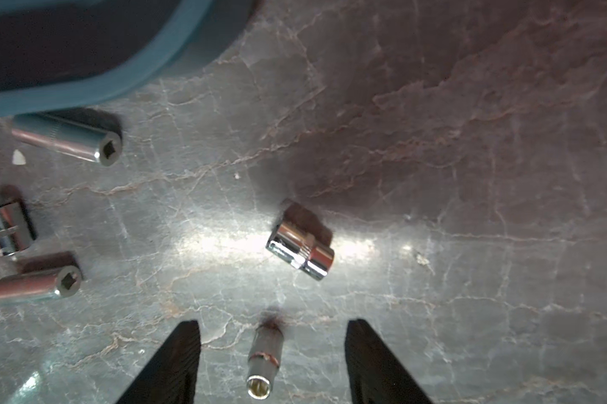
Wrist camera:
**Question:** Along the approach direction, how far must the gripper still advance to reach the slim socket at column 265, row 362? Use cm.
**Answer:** 2.4 cm

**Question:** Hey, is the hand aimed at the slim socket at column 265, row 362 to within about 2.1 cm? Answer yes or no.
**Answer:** No

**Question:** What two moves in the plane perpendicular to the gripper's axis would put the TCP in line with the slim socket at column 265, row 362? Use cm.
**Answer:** Left: 0.1 cm, then down: 4.9 cm

